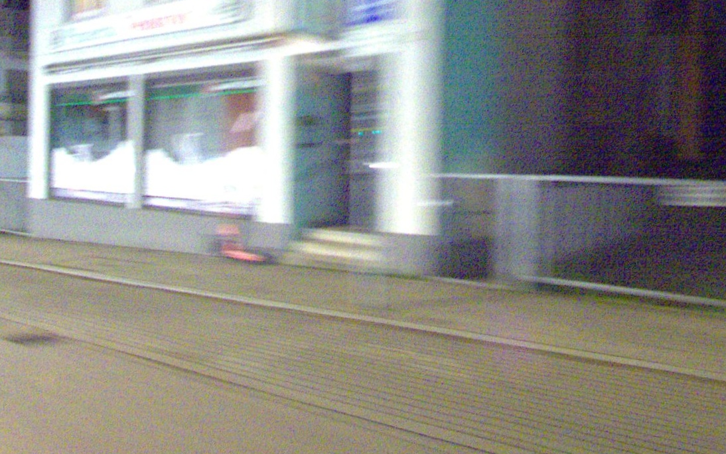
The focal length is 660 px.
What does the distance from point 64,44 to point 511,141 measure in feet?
31.1

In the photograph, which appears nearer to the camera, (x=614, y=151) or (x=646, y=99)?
(x=614, y=151)

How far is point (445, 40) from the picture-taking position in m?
8.95

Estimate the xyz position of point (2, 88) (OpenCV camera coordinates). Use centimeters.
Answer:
(-1351, -501, 2360)

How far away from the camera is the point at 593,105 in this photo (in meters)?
13.6

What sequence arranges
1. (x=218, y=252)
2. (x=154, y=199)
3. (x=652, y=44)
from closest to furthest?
(x=218, y=252)
(x=154, y=199)
(x=652, y=44)

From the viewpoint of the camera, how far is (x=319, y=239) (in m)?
10.7

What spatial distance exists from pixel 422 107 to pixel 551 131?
4477 millimetres

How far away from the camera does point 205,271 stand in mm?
9998

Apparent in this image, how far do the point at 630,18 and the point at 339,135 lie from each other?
9.36 metres

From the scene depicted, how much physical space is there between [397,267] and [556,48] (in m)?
5.84

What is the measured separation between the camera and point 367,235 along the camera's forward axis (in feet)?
32.8

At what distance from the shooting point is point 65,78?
1384 cm

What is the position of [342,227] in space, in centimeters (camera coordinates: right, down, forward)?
(-35, 1, 1109)

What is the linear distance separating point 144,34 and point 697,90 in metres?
31.9

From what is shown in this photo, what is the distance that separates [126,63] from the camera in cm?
1223

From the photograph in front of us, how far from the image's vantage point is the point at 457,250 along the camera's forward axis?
904cm

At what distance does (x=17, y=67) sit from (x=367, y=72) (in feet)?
62.5

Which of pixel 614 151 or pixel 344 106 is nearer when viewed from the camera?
pixel 344 106

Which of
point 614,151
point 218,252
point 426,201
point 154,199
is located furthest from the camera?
point 614,151

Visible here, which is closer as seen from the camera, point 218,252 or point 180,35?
point 218,252

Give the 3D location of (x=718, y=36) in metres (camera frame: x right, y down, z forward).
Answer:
(20.63, -10.80, 39.42)

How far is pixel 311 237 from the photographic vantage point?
10.7 meters
